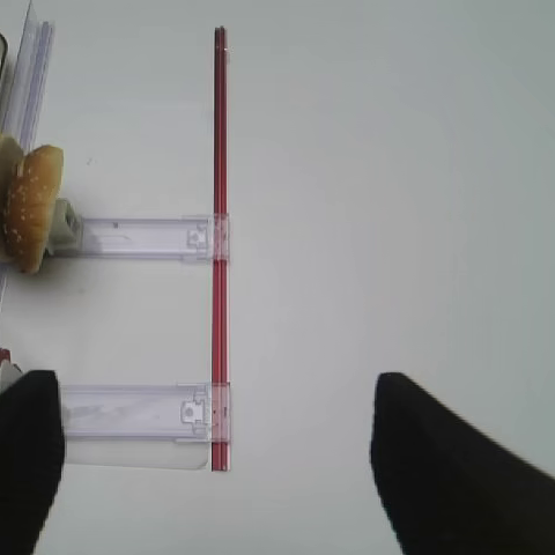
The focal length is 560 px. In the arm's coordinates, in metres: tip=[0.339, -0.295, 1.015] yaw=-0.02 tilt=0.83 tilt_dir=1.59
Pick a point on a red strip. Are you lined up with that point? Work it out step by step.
Red strip: at (221, 461)
Spot straight below the gripper: (229, 497)
Error right in the picture: about -0.005 m
Error up in the picture: about 0.020 m
Picture right, in the arm's axes = (cos(yaw), sin(yaw)) = (cos(-0.02), sin(-0.02)) = (1.000, -0.020)
Picture up, in the arm's axes = (-sin(yaw), cos(yaw)) = (0.020, 1.000)
Move = error right * picture right + error up * picture up = -0.005 * (1.000, -0.020) + 0.020 * (0.020, 1.000) = (-0.005, 0.020) m
New position = tip + move = (0.339, -0.295) + (-0.005, 0.020) = (0.334, -0.275) m
Distance to move = sqrt((-0.005)^2 + 0.020^2) = 0.021 m
Lined up (within 0.02 m)? 0.021 >= 0.02, so no
